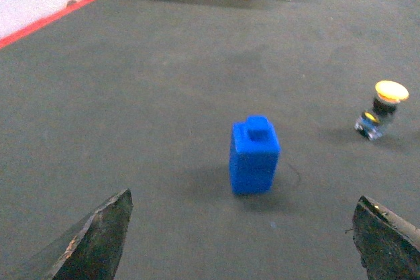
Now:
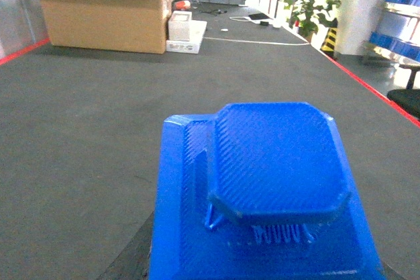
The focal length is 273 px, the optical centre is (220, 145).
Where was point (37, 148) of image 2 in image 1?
[127, 98]
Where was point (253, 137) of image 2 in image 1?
moved
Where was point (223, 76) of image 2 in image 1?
[327, 27]
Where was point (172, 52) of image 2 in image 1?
out of view
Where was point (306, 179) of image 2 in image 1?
out of view
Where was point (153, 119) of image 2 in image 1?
[253, 74]
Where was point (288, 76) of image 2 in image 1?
[412, 30]
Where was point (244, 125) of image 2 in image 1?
moved
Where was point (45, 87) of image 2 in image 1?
[128, 30]
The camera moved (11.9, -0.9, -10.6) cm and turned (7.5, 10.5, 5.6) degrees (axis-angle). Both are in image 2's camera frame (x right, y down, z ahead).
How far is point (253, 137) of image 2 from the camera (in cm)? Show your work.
Match in image 1: it moved, so can't triangulate
Estimated depth ≈ 6.8 cm
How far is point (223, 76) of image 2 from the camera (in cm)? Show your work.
Match in image 1: (327, 27)
Lens distortion: small
With the camera's turn undone = (327, 27) rotated by (-7.5, -10.5, -5.6) degrees = (260, 65)
Shift in x = 260 - 223 = 37 px
Pixels from centre = 260 - 220 = 40 px
Depth = (focal length · move right - pixels from centre · move ahead) / shift = (273 · 11.9 - 40 · (-10.6)) / 37 = (3248.7 - (-424)) / 37 = 3672.7 / 37 = 99.3 cm
